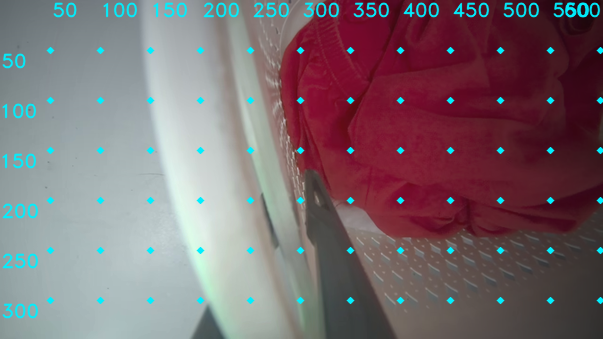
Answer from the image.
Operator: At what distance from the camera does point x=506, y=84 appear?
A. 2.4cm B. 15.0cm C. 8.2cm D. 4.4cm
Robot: B. 15.0cm
